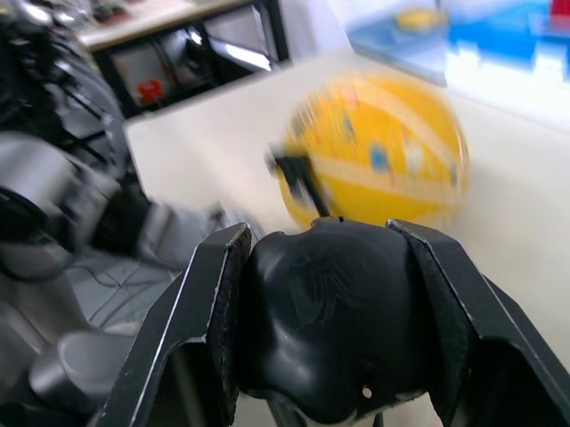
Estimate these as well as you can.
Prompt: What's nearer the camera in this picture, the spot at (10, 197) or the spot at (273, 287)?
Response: spot at (273, 287)

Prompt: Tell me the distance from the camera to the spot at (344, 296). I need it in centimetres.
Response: 6.8

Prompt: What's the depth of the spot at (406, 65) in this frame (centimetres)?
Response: 69.1

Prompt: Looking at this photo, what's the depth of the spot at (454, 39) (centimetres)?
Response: 53.6

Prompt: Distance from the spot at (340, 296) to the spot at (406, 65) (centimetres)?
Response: 73.0

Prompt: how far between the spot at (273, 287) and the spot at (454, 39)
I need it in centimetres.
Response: 60.3

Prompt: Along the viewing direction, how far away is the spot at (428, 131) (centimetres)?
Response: 26.2

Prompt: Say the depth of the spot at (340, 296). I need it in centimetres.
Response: 6.8

